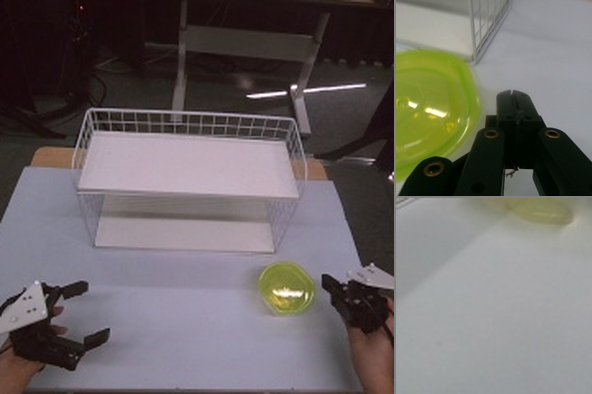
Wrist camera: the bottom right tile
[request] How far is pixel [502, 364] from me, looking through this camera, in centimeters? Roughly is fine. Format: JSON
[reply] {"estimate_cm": 25}
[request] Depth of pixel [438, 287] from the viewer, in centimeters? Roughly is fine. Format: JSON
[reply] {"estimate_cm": 29}
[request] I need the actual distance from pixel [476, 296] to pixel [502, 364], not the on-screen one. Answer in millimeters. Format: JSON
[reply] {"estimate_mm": 63}
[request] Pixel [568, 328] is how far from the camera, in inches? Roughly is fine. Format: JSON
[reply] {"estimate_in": 11}
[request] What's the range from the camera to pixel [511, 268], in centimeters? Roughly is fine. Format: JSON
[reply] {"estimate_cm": 33}
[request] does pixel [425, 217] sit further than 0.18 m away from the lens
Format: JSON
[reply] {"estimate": true}
